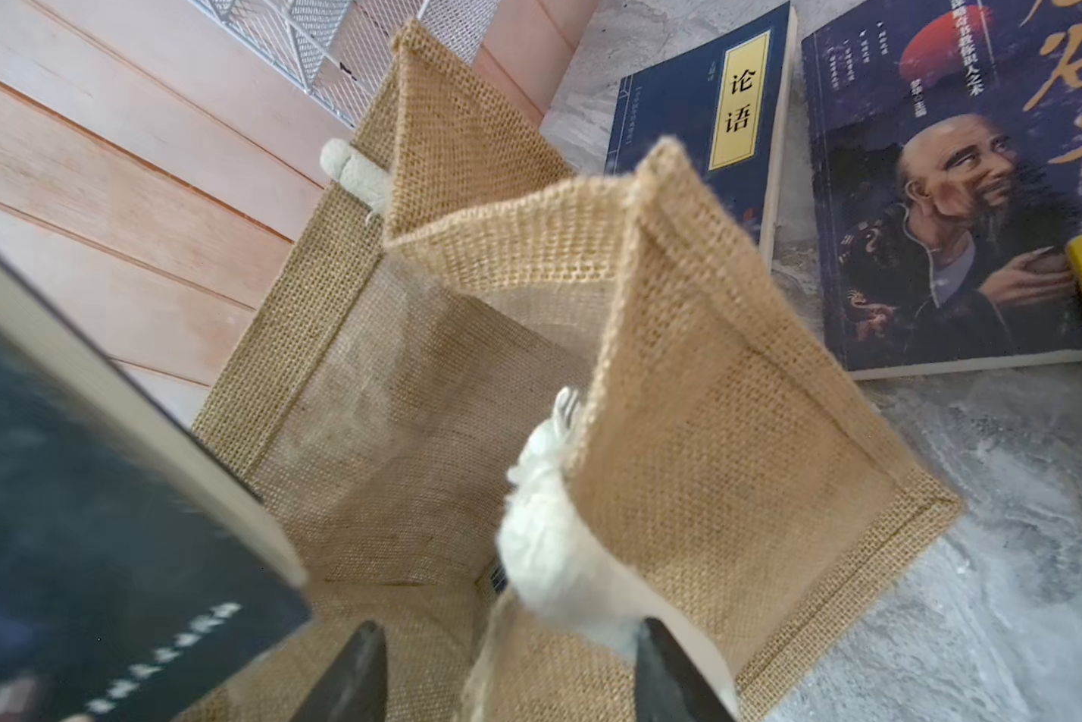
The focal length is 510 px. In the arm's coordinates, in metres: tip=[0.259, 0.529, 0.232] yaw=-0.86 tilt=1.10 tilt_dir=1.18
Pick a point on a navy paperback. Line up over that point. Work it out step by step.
Navy paperback: at (704, 123)
Going straight down, the gripper lands at: (818, 640)
Gap right in the image: about 0.000 m
Gap up in the image: about 0.302 m
Image right, in the arm's axes = (cos(yaw), sin(yaw)) = (cos(-0.86), sin(-0.86)) = (0.652, -0.758)
Image up, in the arm's axes = (-sin(yaw), cos(yaw)) = (0.758, 0.652)
Move = gap right * image right + gap up * image up = 0.000 * (0.652, -0.758) + 0.302 * (0.758, 0.652) = (0.229, 0.197) m
Target = tip + move = (0.259, 0.529) + (0.229, 0.197) = (0.488, 0.726) m
Distance to move = sqrt(0.229^2 + 0.197^2) = 0.302 m
Lined up before the move (within 0.02 m)? 0.302 >= 0.02, so no
